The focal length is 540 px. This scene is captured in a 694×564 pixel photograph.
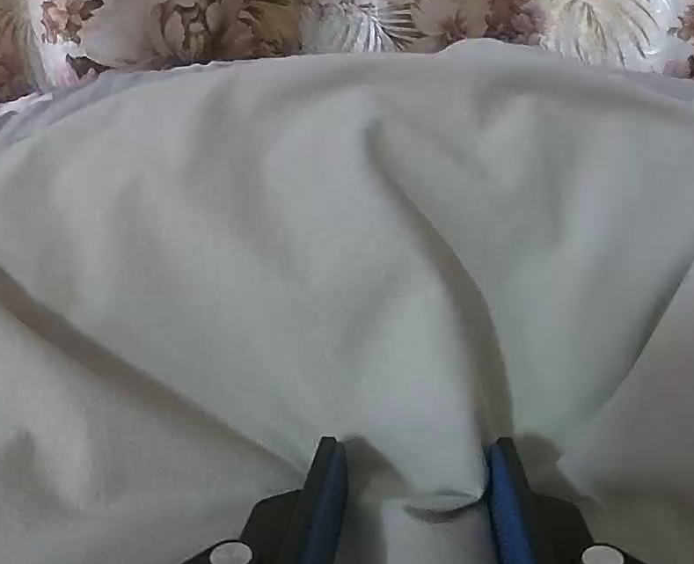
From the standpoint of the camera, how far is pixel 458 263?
12.8 cm

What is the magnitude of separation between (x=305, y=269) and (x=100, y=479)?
0.07 metres

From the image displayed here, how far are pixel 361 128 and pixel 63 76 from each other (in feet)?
1.11

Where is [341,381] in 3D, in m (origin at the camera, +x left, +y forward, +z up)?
(0.001, 0.118, -0.022)

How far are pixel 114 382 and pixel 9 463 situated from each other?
0.03 meters

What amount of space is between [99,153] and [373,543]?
124mm

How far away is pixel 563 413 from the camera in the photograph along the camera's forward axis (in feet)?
0.38

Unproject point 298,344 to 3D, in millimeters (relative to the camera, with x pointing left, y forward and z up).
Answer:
(11, 121, -14)

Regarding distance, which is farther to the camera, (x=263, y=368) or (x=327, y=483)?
(x=263, y=368)

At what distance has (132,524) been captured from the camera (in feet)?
0.31

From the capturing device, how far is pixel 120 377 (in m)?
0.12

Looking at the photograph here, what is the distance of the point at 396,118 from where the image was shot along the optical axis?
0.14 meters

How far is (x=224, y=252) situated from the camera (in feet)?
0.42

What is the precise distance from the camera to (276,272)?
12.5cm

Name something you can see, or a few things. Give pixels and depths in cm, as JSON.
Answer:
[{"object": "large garment", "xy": [200, 290], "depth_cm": 12.6}]

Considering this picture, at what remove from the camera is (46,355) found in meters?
0.11

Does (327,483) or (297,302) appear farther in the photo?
(297,302)
